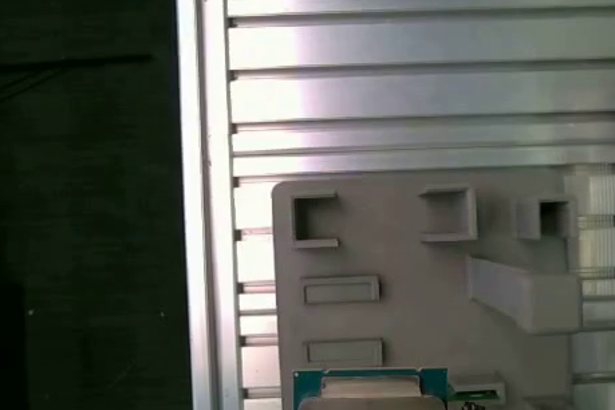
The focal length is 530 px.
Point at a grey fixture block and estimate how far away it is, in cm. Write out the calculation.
Position in the image: (544, 300)
Opposite edges: (518, 323), (527, 270)
Span in pixels = sqrt((527 - 518)^2 + (323 - 270)^2) = 54 px
Physical span ≈ 2.8 cm
Depth = focal length * physical span / span in pixels = 530 * 2.8 / 54 = 27.5 cm
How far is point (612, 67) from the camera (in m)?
0.40
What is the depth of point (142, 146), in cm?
121.1
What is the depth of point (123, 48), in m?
1.21
